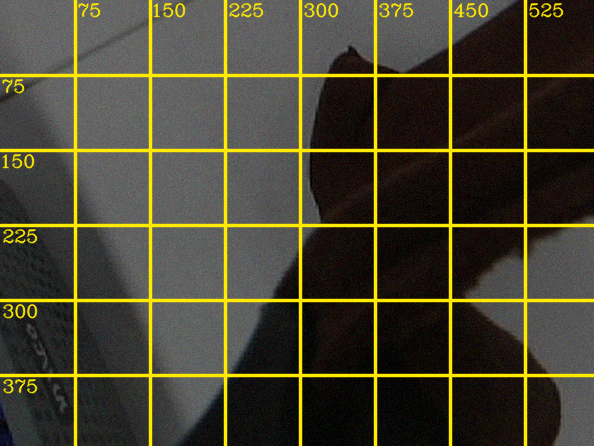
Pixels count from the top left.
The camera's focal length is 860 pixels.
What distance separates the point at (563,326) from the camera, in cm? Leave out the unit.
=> 47.8
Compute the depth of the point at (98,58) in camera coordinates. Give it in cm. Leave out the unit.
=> 53.1
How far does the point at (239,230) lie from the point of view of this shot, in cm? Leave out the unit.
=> 50.4
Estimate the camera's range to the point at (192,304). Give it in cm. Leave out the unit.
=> 50.3
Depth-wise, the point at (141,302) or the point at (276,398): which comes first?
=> point at (276,398)
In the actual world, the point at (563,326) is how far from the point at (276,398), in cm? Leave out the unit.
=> 41.5
